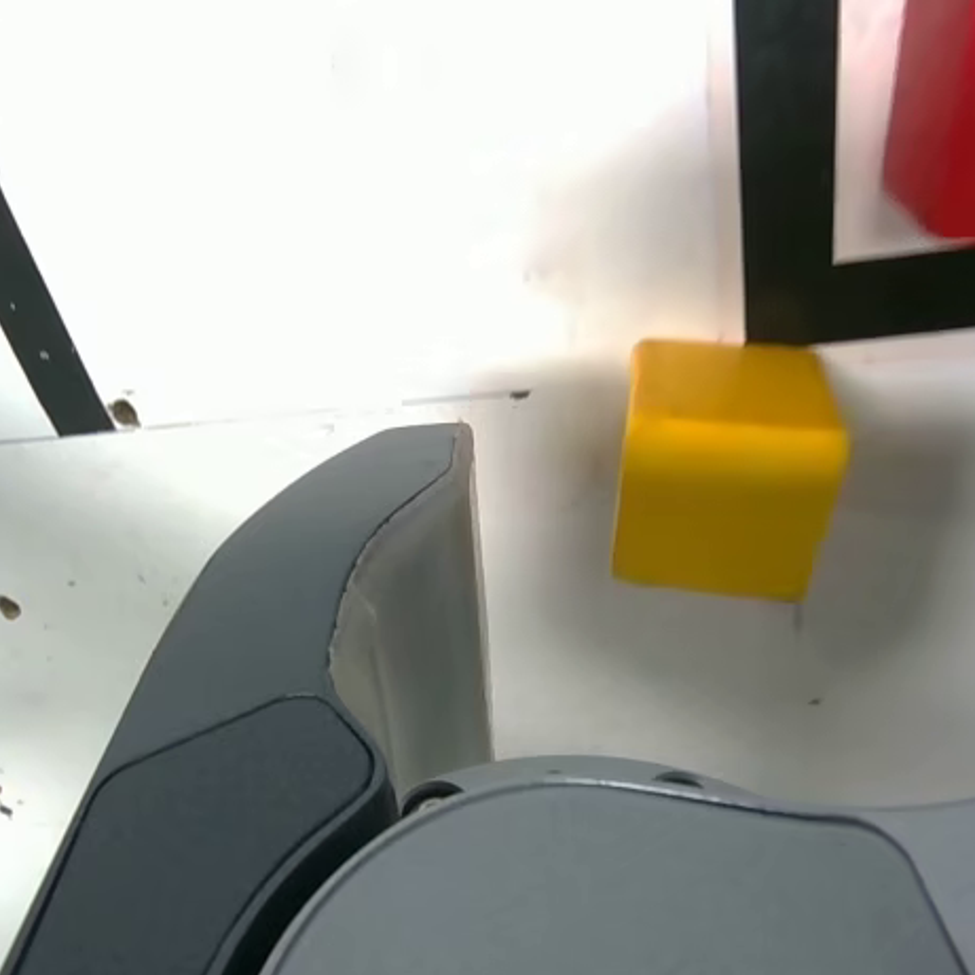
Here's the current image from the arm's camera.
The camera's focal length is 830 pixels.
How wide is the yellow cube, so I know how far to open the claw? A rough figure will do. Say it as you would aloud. four centimetres
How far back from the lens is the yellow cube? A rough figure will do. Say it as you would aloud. fifteen centimetres
